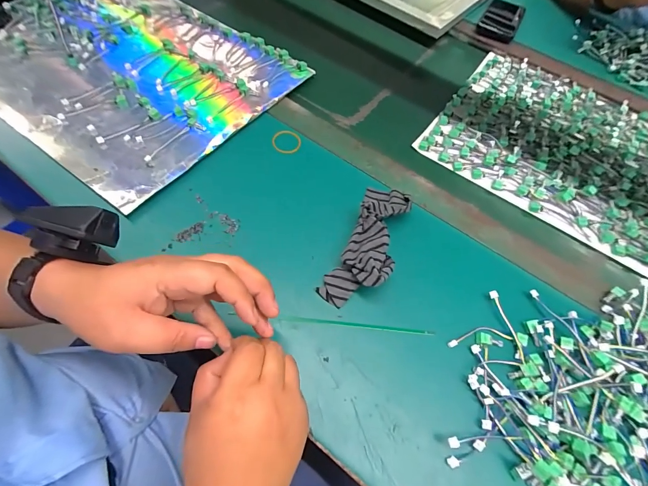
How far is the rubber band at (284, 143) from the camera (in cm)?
48.6
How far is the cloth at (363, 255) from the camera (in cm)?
38.6
